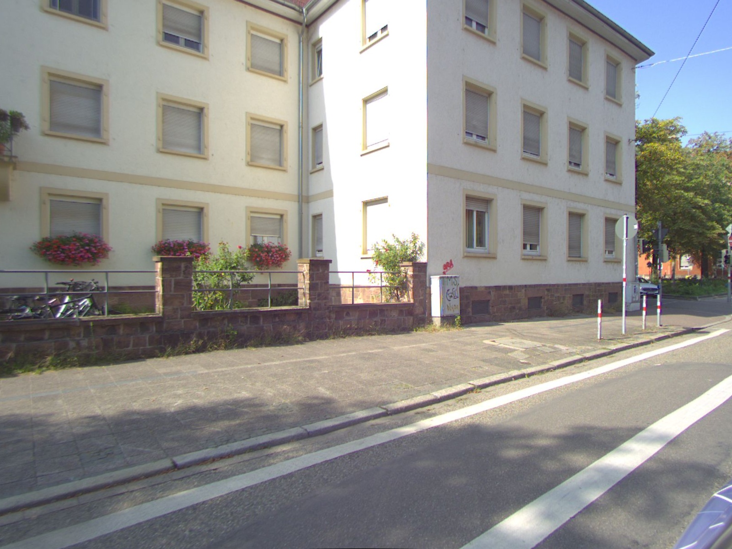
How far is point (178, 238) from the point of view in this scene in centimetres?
1368

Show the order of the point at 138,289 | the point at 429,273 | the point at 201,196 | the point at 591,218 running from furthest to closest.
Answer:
the point at 591,218 → the point at 201,196 → the point at 429,273 → the point at 138,289

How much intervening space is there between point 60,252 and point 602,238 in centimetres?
1747

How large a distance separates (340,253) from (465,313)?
454 cm

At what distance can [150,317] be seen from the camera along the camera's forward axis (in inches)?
294

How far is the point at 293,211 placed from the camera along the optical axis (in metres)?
15.8

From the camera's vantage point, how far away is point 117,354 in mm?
7163

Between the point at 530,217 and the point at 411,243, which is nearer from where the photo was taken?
the point at 411,243

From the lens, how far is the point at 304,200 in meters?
16.1

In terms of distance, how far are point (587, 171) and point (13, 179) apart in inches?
686

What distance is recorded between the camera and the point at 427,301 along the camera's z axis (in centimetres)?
1142

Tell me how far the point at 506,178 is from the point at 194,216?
950cm

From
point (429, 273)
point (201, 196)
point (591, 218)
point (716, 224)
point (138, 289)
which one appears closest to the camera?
point (138, 289)

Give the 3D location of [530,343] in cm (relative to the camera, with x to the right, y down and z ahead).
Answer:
(329, 134, 914)

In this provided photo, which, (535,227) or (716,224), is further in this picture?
(716,224)

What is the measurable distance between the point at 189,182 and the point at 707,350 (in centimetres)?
1367

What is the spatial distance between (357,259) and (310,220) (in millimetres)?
3128

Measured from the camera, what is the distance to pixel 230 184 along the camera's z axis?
14.5 m

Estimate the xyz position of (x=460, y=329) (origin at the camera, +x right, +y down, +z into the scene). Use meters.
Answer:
(2.29, 1.29, 11.06)

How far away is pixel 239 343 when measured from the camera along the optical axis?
8.40 metres

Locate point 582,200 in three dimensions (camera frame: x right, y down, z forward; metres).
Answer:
(7.62, -2.52, 16.00)

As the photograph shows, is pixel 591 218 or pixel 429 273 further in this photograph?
pixel 591 218

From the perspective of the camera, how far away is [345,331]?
388 inches
